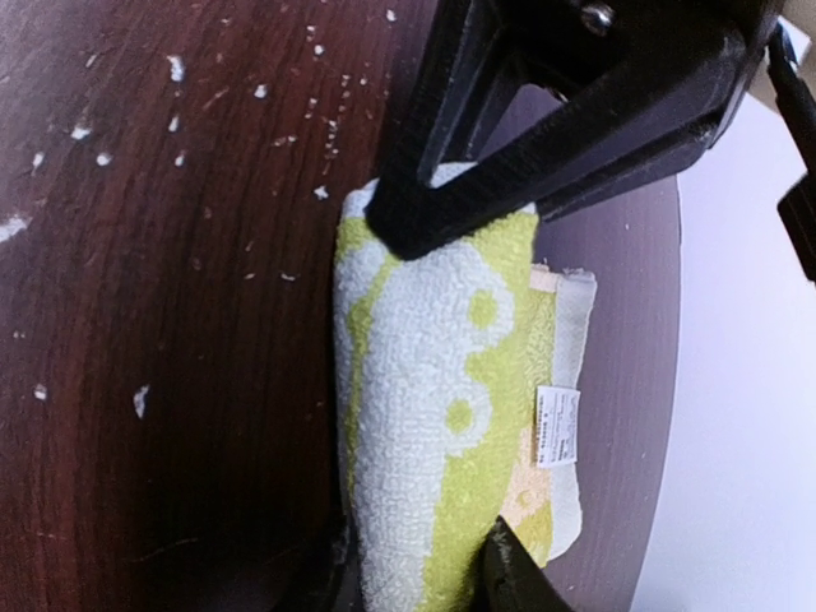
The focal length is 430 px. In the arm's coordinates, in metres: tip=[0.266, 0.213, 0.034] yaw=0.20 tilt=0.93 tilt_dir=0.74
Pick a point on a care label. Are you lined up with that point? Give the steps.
Care label: pixel (556, 404)
Where the gripper would land if lowered straight down: (352, 505)
Gap right in the picture: about 0.082 m
Gap up in the picture: about 0.016 m
Picture right, in the arm's axes = (cos(yaw), sin(yaw)) = (cos(0.20), sin(0.20)) = (0.980, 0.199)
Picture up, in the arm's axes = (-sin(yaw), cos(yaw)) = (-0.199, 0.980)
Move = gap right * picture right + gap up * picture up = 0.082 * (0.980, 0.199) + 0.016 * (-0.199, 0.980) = (0.077, 0.032) m
Goal = tip + move = (0.266, 0.213) + (0.077, 0.032) = (0.343, 0.245) m
Distance to move = sqrt(0.077^2 + 0.032^2) = 0.083 m
Lined up (within 0.02 m)? 0.083 >= 0.02, so no
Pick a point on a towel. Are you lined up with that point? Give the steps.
Towel: pixel (435, 330)
Where the gripper would land if lowered straight down: (352, 505)
Gap right in the picture: about -0.008 m, after correcting for the viewing angle (in raw pixels, the point is right of the landing spot)
Gap up in the picture: about 0.048 m
Picture right, in the arm's axes = (cos(yaw), sin(yaw)) = (cos(0.20), sin(0.20)) = (0.980, 0.199)
Picture up, in the arm's axes = (-sin(yaw), cos(yaw)) = (-0.199, 0.980)
Move = gap right * picture right + gap up * picture up = -0.008 * (0.980, 0.199) + 0.048 * (-0.199, 0.980) = (-0.017, 0.045) m
Goal = tip + move = (0.266, 0.213) + (-0.017, 0.045) = (0.249, 0.258) m
Distance to move = sqrt((-0.017)^2 + 0.045^2) = 0.048 m
Lined up (within 0.02 m)? 0.048 >= 0.02, so no
